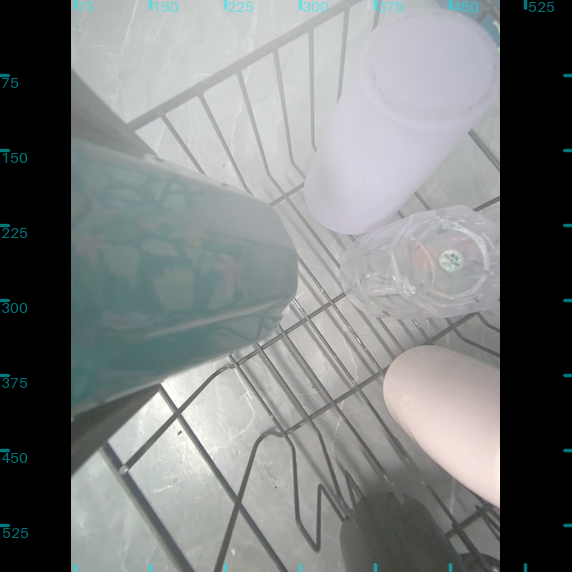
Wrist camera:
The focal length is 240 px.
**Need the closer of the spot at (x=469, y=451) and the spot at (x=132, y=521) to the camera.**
The spot at (x=469, y=451)

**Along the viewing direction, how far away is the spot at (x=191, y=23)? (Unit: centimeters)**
26.3 centimeters

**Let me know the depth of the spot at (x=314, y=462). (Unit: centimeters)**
25.0 centimeters

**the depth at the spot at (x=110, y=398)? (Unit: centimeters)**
6.3 centimeters

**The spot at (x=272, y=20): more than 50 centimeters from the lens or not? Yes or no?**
No

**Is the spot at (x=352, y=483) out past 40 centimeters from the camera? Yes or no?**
No

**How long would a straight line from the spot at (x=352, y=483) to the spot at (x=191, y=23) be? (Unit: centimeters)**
51.7 centimeters

